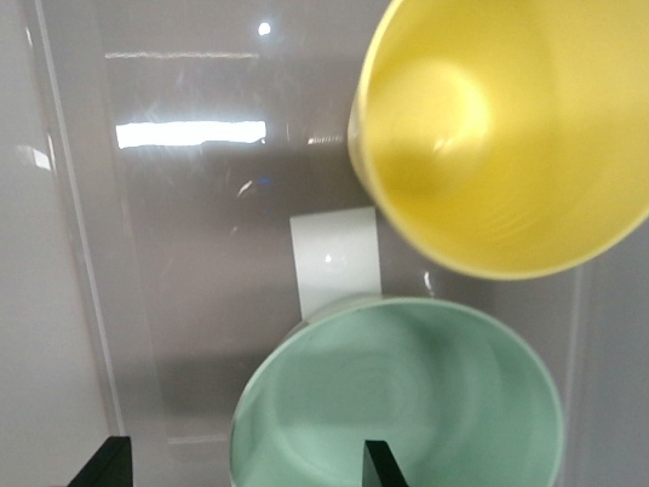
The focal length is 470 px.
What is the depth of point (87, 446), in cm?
21.7
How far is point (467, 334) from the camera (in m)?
0.198
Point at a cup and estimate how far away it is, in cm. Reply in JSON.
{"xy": [510, 127], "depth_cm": 17.0}
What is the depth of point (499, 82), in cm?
16.5
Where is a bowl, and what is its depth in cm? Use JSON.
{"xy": [395, 424], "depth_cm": 22.0}
